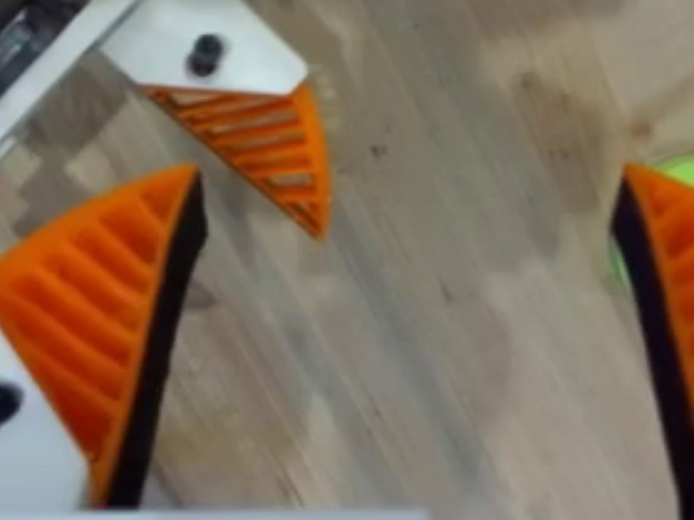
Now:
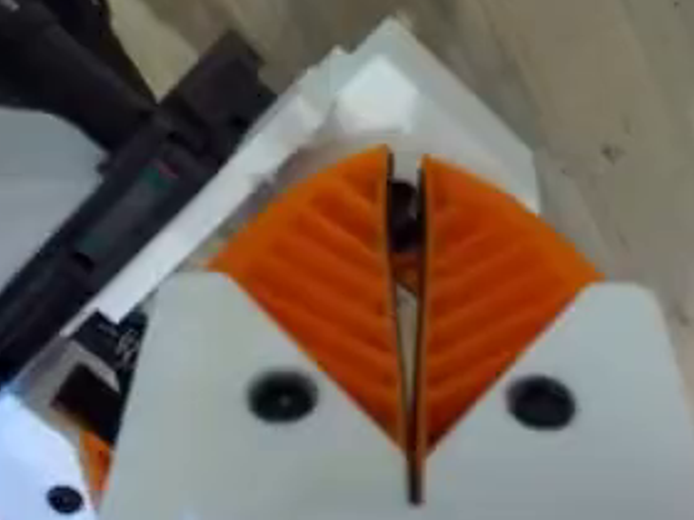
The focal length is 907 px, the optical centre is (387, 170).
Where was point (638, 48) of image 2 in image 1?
[391, 61]
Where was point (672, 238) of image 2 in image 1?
[433, 222]
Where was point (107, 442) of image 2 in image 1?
out of view
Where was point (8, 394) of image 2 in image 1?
out of view
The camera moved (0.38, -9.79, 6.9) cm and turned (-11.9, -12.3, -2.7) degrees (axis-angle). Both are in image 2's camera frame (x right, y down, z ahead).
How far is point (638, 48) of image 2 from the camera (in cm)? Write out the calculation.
In image 1: (391, 61)
Lens distortion: small
With the camera's turn undone = (391, 61) rotated by (11.9, 12.3, 2.7) degrees = (605, -139)
Disparity in y = -139 - 48 = -187 px
Pixels from centre = -139 - 170 = -309 px
Depth = (focal length · move down - pixels from centre · move ahead) / disparity = (907 · (-9.79) - (-309) · 6.9) / (-187) = (-8879.53 - (-2132.1)) / (-187) = -6747.43 / (-187) = 36.1 cm
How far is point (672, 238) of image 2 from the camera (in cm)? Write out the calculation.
In image 1: (433, 222)
Lens distortion: small
With the camera's turn undone = (433, 222) rotated by (11.9, 12.3, 2.7) degrees = (638, 37)
Disparity in y = 37 - 238 = -201 px
Pixels from centre = 37 - 170 = -133 px
Depth = (focal length · move down - pixels from centre · move ahead) / disparity = (907 · (-9.79) - (-133) · 6.9) / (-201) = (-8879.53 - (-917.7)) / (-201) = -7961.83 / (-201) = 39.6 cm
